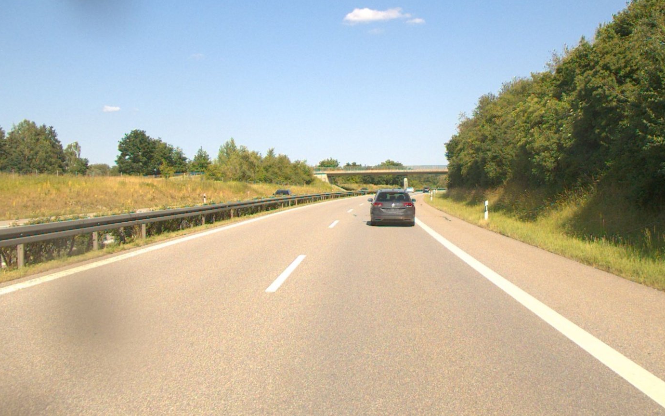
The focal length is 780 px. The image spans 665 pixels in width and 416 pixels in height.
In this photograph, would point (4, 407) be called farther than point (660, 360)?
No

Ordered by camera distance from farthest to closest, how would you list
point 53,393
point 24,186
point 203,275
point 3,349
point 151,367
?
point 24,186 > point 203,275 > point 3,349 > point 151,367 > point 53,393

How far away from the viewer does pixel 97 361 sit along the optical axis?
680 cm

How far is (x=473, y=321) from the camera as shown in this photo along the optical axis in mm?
8988

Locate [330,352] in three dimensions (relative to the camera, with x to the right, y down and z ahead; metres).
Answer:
(-0.01, 1.28, 7.32)

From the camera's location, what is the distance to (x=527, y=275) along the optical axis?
45.3 ft

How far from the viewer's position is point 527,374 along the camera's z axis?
21.1 feet

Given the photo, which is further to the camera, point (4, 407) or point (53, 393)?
point (53, 393)

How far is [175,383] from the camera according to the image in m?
6.08

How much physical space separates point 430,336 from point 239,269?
21.8 ft

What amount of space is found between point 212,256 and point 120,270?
2.99m

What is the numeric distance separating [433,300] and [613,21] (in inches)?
1365

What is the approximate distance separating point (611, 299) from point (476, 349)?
4351 millimetres

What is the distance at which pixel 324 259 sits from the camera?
1643 cm

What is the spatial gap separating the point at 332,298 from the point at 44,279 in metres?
4.85

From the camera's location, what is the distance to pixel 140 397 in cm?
569

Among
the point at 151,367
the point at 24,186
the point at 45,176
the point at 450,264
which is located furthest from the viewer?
the point at 45,176

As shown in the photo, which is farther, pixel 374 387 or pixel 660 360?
pixel 660 360

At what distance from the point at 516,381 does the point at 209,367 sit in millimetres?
2574

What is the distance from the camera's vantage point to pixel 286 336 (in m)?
7.97

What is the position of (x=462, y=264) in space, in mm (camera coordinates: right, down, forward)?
(2597, 1079, 15505)

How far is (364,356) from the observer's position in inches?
280

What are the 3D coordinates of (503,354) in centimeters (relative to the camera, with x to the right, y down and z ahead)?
(159, 129, 719)
